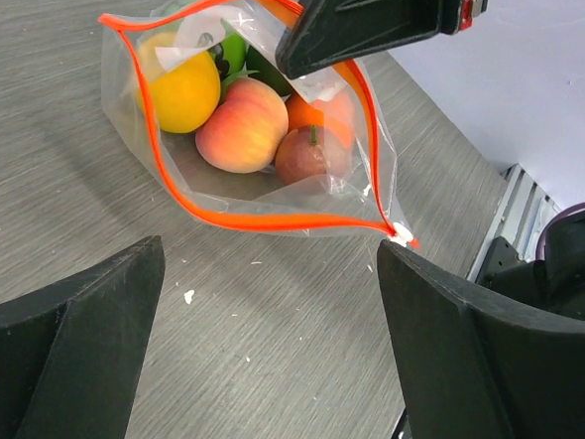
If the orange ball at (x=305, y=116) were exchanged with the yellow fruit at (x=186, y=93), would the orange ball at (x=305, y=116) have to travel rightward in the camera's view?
no
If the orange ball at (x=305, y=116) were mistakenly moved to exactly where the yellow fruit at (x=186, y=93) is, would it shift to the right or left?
left
